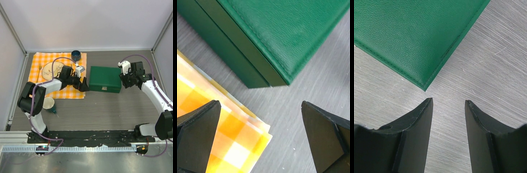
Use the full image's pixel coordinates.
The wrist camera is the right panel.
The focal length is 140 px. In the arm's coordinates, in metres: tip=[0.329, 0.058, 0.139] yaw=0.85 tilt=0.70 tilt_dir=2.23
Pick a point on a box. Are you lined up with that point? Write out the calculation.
Box: at (396, 32)
Going straight down, the gripper lands at: (439, 83)
Gap right in the image ≈ -0.054 m
Gap up in the image ≈ 0.074 m
Image right, in the arm's axes = (cos(yaw), sin(yaw)) = (cos(0.85), sin(0.85)) = (0.660, 0.751)
Image up, in the arm's axes = (-sin(yaw), cos(yaw)) = (-0.751, 0.660)
Move = gap right × image right + gap up × image up = -0.054 × (0.660, 0.751) + 0.074 × (-0.751, 0.660) = (-0.091, 0.008) m
Goal = tip + move = (0.329, 0.058) + (-0.091, 0.008) = (0.238, 0.066) m
Length of the move = √((-0.091)² + 0.008²) = 0.091 m
Lined up (within 0.02 m)? 0.091 ≥ 0.02, so no
